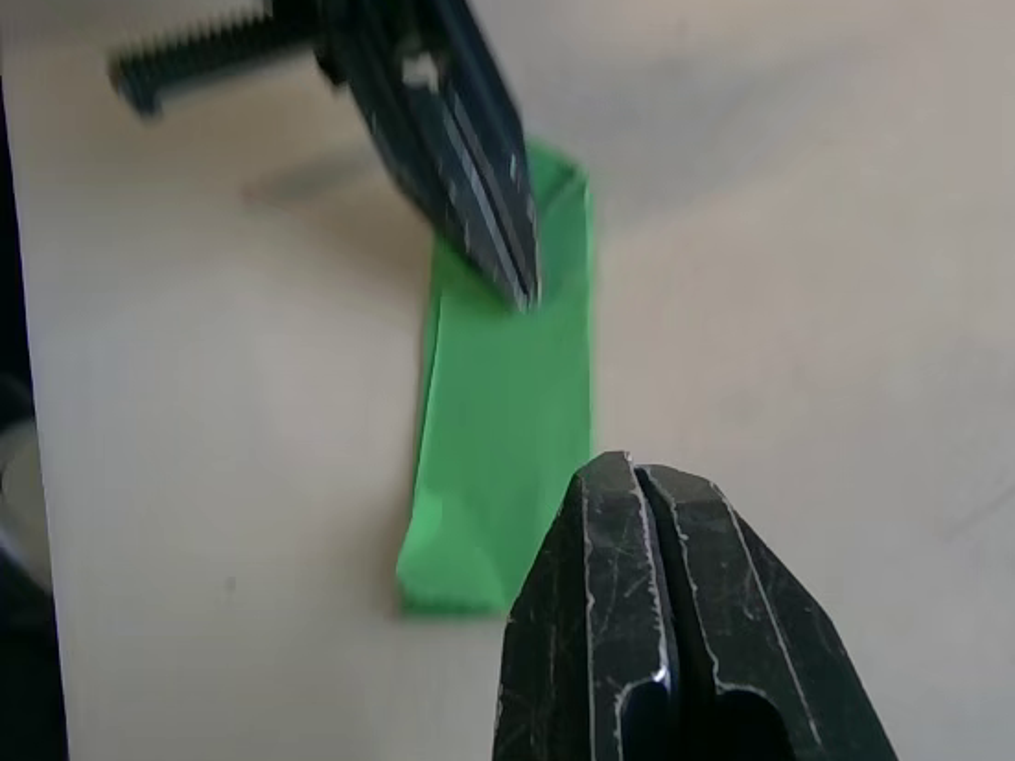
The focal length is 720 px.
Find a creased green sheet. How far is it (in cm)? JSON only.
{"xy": [505, 437], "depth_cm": 14.7}
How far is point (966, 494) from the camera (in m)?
0.130
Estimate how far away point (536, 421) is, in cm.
14.8
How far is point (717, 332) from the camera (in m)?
0.151
